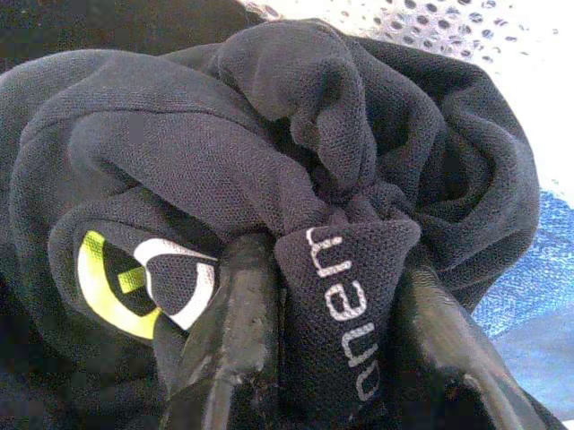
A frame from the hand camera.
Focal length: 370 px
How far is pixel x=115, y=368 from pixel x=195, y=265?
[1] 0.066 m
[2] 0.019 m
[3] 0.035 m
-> 1
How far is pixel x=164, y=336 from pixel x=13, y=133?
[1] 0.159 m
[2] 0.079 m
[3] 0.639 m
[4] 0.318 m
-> 2
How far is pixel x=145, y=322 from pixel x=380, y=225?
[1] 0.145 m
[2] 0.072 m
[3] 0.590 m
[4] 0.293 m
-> 2
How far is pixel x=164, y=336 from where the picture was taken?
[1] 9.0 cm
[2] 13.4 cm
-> 1
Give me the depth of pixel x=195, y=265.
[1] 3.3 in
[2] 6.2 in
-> 1
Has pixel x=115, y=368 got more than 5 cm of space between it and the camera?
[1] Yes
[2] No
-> 1
